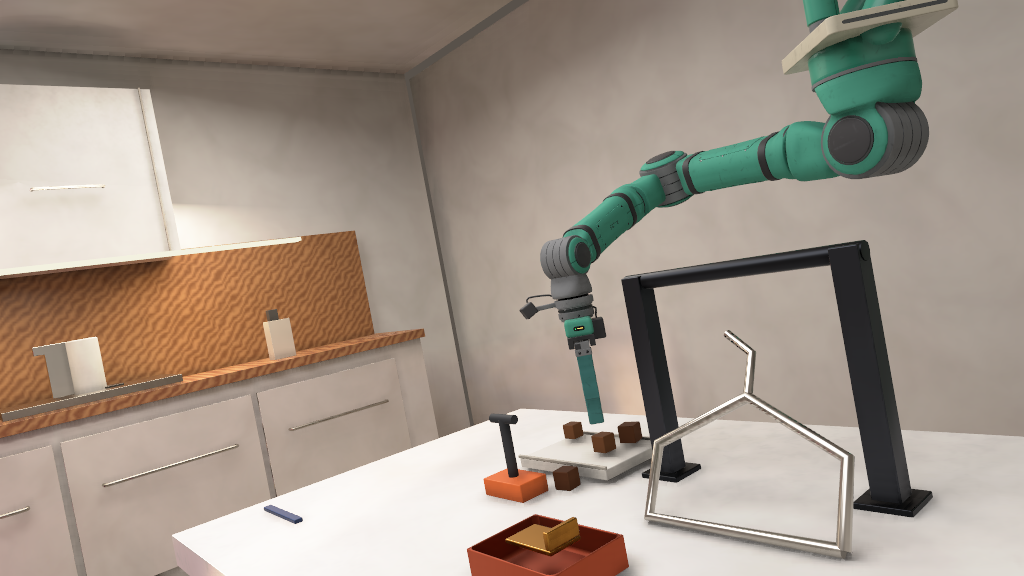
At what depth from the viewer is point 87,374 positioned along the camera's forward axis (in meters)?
3.079

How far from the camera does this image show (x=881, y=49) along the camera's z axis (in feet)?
3.276

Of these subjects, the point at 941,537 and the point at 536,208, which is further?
the point at 536,208

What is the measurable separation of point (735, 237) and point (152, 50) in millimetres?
3254

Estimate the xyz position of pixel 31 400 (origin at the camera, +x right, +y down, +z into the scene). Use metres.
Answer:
(-2.292, 0.537, 3.181)

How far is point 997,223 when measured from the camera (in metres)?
2.374

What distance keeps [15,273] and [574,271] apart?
2.787m

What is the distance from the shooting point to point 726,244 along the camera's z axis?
319.6 centimetres

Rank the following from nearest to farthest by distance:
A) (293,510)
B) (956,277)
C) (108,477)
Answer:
(293,510) < (956,277) < (108,477)

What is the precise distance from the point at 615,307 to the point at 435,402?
5.313 feet

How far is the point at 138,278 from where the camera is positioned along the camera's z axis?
3.524 metres

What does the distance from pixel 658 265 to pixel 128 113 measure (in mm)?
2801

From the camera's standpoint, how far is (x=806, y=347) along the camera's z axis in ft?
9.761

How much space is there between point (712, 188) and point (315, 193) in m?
3.436

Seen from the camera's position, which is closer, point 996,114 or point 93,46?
point 996,114

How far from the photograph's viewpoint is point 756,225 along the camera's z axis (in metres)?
3.066

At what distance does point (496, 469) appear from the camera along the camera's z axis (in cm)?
130.7

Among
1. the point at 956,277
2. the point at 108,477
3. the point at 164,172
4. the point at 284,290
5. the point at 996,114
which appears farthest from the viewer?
the point at 284,290

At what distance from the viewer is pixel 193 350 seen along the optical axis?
365.9 cm

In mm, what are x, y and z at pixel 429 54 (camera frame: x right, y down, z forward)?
(-560, -1585, 4528)

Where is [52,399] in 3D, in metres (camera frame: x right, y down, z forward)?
(-2.120, 0.515, 3.078)

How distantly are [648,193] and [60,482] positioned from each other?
9.197 ft

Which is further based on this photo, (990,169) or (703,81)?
(703,81)
